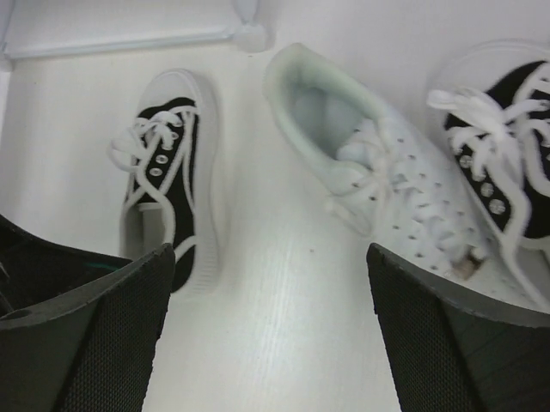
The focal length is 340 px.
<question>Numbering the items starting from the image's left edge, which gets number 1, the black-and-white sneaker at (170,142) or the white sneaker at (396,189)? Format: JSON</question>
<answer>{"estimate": "the black-and-white sneaker"}</answer>
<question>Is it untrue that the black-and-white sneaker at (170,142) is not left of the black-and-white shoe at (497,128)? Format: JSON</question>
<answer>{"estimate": "yes"}</answer>
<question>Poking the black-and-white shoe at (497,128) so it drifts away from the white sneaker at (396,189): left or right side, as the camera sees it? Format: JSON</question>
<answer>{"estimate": "left"}</answer>
